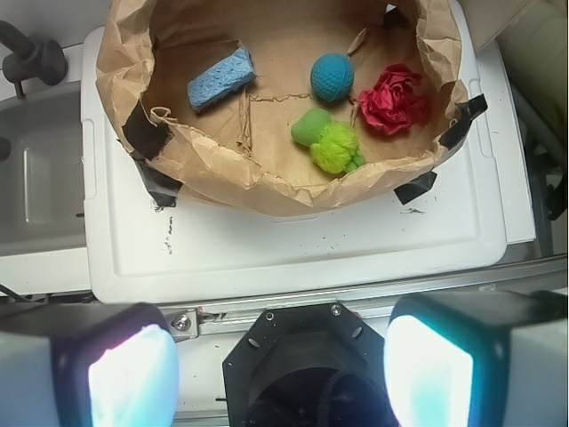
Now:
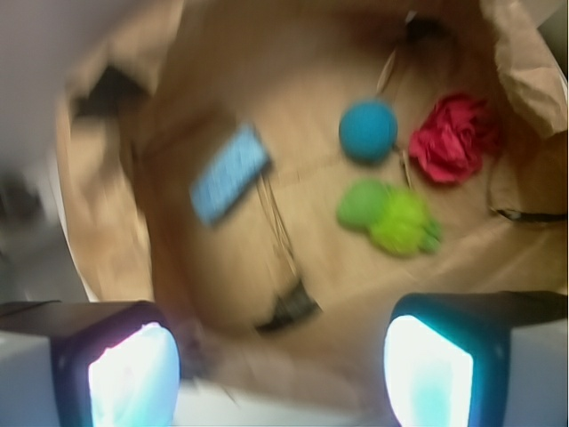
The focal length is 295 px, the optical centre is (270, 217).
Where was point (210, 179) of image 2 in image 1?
[206, 76]
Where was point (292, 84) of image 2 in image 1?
[288, 33]
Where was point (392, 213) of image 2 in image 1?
[329, 135]
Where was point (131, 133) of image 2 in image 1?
[159, 23]
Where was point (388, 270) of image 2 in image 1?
[318, 185]
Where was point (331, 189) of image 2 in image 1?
[294, 115]
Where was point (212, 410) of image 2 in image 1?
[152, 257]
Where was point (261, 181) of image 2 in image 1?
[244, 94]
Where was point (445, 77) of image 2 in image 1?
[402, 60]
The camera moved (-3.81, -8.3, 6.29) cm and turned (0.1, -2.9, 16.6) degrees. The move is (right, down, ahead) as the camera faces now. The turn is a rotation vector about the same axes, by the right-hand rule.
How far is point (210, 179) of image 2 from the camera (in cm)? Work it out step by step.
In image 1: (206, 76)
Lens distortion: small
Corrected for the turn = (206, 76) rotated by (-0.1, 2.9, -16.6) degrees = (184, 100)
Disparity in y = 100 - 179 = -79 px
Pixels from centre = 100 - 217 = -117 px
Depth = (focal length × move down - pixels from centre × move ahead) / disparity = (295 × (-8.3) - (-117) × 6.29) / (-79) = (-2448.5 - (-735.93)) / (-79) = -1712.57 / (-79) = 21.7 cm
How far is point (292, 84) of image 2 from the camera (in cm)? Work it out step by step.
In image 1: (288, 33)
Lens distortion: too large to triangulate
Depth ≈ 22.9 cm
